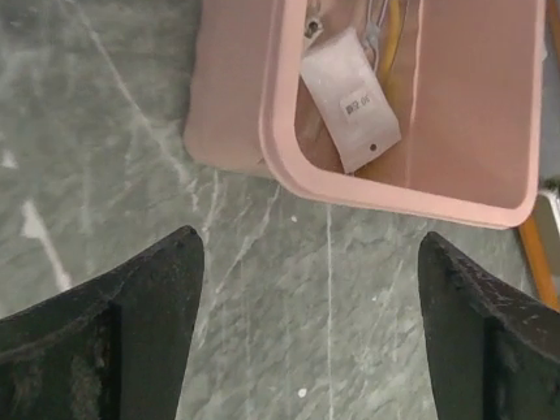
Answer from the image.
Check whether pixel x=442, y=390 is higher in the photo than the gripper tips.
no
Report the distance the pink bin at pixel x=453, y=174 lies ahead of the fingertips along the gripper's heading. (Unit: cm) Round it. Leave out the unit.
18
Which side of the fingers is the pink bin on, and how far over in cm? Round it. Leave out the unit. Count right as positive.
9
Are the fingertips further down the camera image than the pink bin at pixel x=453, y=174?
yes
